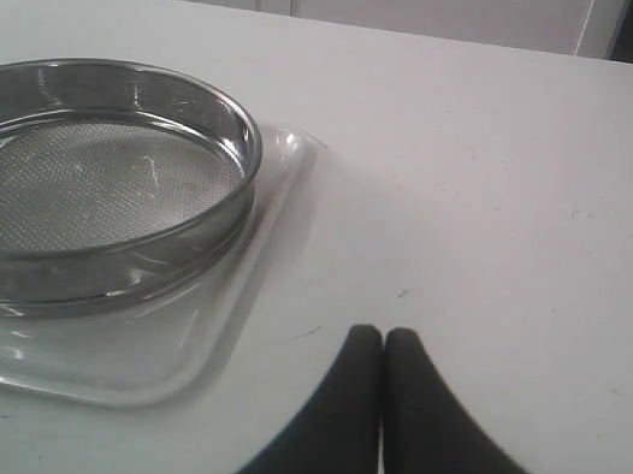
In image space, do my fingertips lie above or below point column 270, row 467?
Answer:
The fingertips appear above point column 270, row 467 in the image.
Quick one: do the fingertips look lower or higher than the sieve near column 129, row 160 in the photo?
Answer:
In the photo, the fingertips appear lower than the sieve near column 129, row 160.
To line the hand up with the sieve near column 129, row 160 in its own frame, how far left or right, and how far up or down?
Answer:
Move the gripper 0.170 metres to the left and 0.035 metres down.
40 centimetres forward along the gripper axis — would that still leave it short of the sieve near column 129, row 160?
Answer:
No
